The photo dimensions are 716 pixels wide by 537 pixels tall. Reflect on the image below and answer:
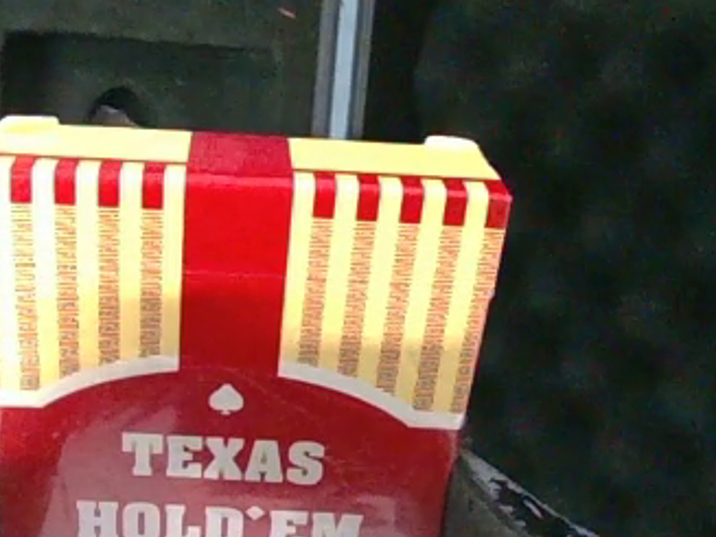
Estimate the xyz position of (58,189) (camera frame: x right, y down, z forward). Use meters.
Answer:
(-0.035, -0.009, 0.108)

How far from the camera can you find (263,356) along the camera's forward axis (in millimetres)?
120

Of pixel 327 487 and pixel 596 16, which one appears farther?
pixel 596 16

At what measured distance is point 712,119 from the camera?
0.672 ft

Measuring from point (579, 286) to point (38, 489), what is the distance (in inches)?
5.55

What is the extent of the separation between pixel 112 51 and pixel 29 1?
0.023 m

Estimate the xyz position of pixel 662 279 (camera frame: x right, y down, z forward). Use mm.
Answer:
(64, 3, 213)

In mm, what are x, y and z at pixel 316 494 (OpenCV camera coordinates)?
(-6, 31, 129)

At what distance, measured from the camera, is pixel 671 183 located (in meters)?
0.210

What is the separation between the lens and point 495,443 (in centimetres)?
24.2

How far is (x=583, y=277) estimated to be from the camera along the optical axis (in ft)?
0.738

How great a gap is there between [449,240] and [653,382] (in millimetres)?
116

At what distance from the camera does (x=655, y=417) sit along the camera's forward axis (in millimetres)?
216

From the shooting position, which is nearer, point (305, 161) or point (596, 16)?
point (305, 161)

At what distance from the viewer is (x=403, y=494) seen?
0.430 feet

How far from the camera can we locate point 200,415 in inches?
4.82

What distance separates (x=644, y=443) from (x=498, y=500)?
0.366 feet

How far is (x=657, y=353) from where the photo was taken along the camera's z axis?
214mm

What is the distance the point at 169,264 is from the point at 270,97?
0.407ft

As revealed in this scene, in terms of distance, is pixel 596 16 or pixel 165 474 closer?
pixel 165 474

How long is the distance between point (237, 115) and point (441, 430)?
124 millimetres
